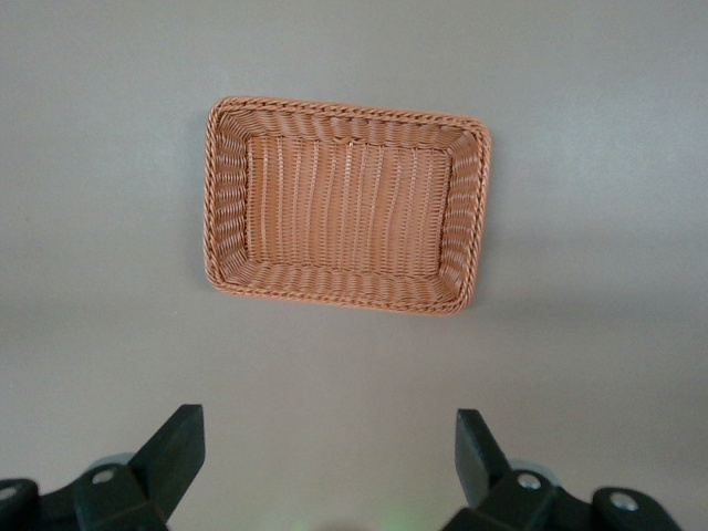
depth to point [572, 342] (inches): 24
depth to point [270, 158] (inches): 23
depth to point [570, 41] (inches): 21
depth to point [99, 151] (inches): 23
